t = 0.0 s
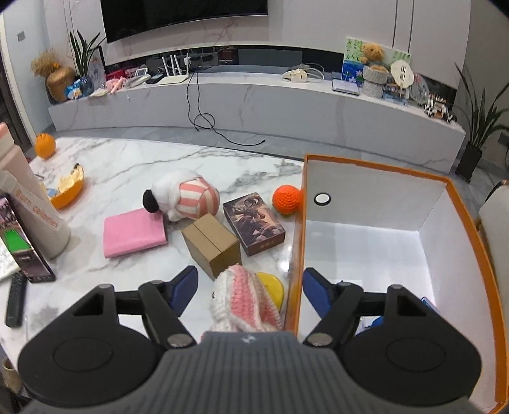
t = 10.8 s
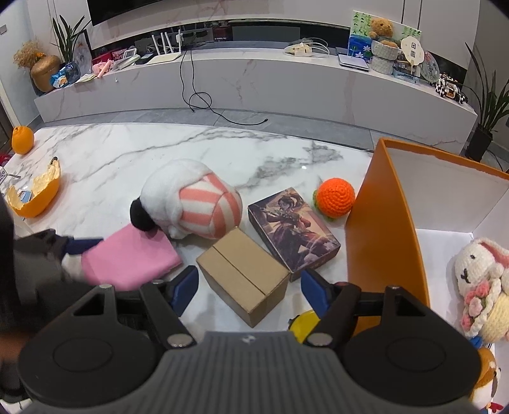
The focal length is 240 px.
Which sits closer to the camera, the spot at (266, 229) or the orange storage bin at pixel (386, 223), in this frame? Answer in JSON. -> {"result": "orange storage bin at pixel (386, 223)"}
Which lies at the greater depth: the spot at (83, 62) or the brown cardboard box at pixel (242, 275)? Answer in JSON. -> {"result": "spot at (83, 62)"}
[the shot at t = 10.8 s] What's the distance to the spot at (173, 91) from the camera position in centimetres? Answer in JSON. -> {"result_cm": 114.4}
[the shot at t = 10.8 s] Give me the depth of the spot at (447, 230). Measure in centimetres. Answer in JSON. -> {"result_cm": 22.7}
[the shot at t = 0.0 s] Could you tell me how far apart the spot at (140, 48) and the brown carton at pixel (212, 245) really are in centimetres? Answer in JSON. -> {"result_cm": 172.6}
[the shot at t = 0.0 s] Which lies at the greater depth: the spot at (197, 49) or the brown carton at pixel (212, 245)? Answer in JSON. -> {"result": "spot at (197, 49)"}
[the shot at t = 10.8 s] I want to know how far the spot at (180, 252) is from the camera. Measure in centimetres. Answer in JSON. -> {"result_cm": 24.0}
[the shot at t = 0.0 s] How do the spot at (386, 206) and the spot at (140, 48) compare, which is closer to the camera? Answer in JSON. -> {"result": "spot at (386, 206)"}
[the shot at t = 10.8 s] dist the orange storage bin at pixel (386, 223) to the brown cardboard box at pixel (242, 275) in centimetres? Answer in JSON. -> {"result_cm": 10.5}
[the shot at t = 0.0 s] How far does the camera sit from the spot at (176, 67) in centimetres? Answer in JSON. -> {"result_cm": 124.6}
